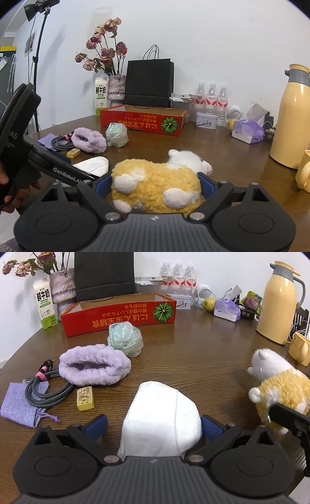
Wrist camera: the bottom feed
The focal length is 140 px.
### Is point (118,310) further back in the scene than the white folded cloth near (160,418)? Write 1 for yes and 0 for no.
1

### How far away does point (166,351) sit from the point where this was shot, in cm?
Depth: 27.9 centimeters.

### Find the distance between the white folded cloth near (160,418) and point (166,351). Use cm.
About 16.7 centimeters.

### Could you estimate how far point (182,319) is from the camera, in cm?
Its depth is about 45.7 centimeters.

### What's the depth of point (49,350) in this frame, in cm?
Roughly 30.6 centimeters.

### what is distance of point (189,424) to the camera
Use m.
Estimated at 0.136 meters.

